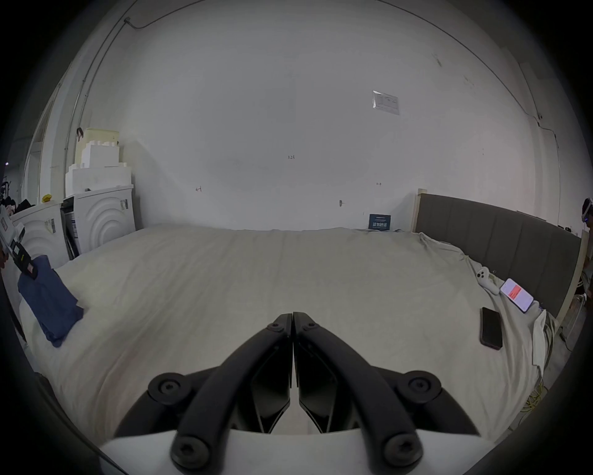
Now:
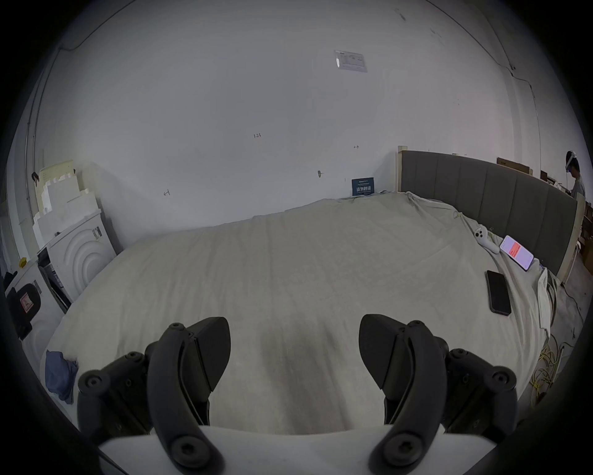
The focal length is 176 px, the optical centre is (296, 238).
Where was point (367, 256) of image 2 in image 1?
[368, 277]
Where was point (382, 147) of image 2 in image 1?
[403, 188]
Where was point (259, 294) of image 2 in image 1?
[262, 286]
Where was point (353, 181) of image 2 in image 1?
[371, 216]
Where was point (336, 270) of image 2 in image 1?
[336, 282]
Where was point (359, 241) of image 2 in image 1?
[363, 264]
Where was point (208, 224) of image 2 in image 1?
[229, 227]
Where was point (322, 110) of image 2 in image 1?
[353, 144]
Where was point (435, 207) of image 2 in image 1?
[443, 248]
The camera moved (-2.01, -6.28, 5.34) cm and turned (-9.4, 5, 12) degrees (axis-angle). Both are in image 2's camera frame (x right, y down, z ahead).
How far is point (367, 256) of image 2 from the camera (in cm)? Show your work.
In image 1: (368, 277)
Lens distortion: small
With the camera's turn undone = (368, 277) rotated by (9.4, -5, -12) degrees = (353, 234)
Parallax in y = 234 - 256 = -22 px
Pixels from centre = 234 - 238 = -4 px
Depth = (focal length * move down - pixels from centre * move ahead) / parallax = (176 * (-6.28) - (-4) * 5.34) / (-22) = (-1105.28 - (-21.36)) / (-22) = -1083.92 / (-22) = 49.3 cm
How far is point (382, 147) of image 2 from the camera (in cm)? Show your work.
In image 1: (403, 188)
Lens distortion: too large to triangulate
Depth by eye ~ 102.6 cm
